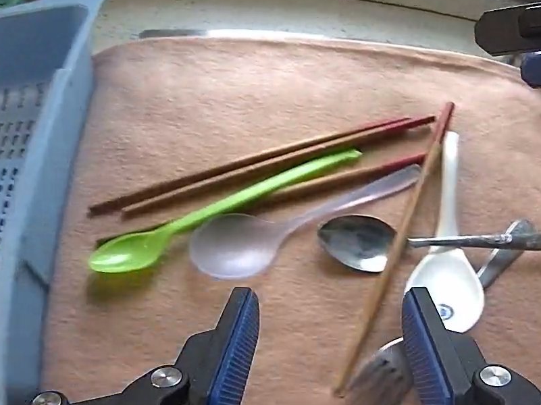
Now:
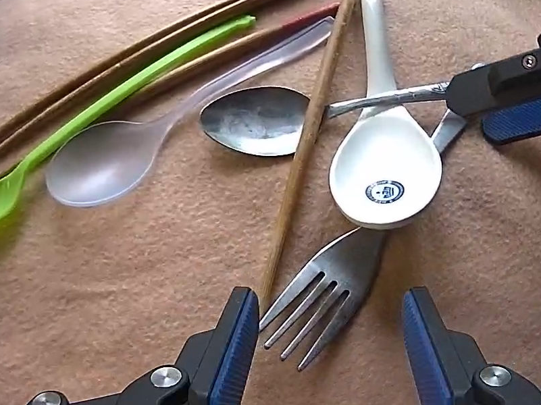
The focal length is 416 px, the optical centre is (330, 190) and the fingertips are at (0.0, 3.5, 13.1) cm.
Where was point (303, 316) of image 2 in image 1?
[371, 389]
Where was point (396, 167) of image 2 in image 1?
[449, 295]
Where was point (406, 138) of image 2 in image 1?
[460, 275]
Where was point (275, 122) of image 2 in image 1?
[369, 245]
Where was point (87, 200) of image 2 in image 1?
[219, 273]
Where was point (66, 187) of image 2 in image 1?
[203, 258]
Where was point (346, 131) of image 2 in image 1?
[418, 261]
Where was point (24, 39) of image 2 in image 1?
[163, 112]
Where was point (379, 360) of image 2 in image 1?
out of view
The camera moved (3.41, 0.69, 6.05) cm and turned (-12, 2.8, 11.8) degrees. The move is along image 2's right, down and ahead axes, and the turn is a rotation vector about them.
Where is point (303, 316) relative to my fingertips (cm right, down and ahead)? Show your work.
Match in image 1: (371, 389)
Lens distortion: too large to triangulate
Depth by eye ≈ 14.0 cm
Right of the camera ≈ -0.9 cm
Down from the camera ≈ 4.4 cm
Offset = (right, down, depth) - fingertips = (-0.9, 4.4, 14.0) - (0.0, 3.5, 13.1) = (-0.9, 0.9, 0.9) cm
Between the fingers? maybe
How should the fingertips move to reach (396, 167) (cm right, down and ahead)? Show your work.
Match in image 1: (449, 295)
Lens distortion: too large to triangulate
Depth by eye ≈ 15.8 cm
Right of the camera = (x - centre x) × depth / focal length = (396 - 330) × 15.8 / 416 = 2.5 cm
Down from the camera = (y - centre y) × depth / focal length = (167 - 190) × 15.8 / 416 = -0.9 cm
Offset = (right, down, depth) - fingertips = (2.5, -0.9, 15.8) - (0.0, 3.5, 13.1) = (2.5, -4.4, 2.7) cm
Between the fingers? no
